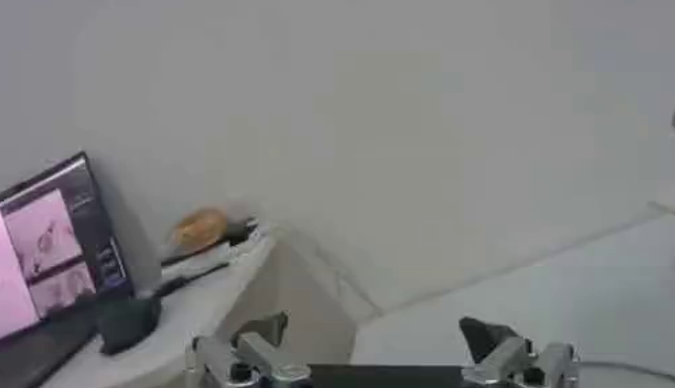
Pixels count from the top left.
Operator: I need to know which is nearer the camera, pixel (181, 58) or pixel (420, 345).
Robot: pixel (420, 345)
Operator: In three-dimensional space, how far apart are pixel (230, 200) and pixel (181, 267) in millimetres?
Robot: 129 mm
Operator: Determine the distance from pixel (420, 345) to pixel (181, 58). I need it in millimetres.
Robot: 548 mm
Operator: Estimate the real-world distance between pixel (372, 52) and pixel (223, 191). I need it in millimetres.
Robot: 318 mm
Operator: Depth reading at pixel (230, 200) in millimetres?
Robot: 733 mm
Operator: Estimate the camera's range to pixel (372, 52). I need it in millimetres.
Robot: 641 mm
